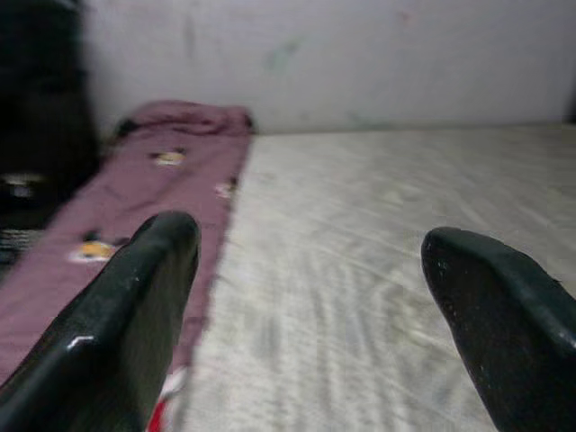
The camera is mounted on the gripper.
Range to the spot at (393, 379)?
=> 50.6 cm
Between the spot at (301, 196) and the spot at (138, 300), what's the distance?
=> 91.5 cm
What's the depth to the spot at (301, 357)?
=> 54.4 cm
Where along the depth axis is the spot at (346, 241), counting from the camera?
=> 79.3 cm
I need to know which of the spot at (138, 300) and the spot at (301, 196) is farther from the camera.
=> The spot at (301, 196)
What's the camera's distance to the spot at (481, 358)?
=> 7.6 cm
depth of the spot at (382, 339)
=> 56.5 cm
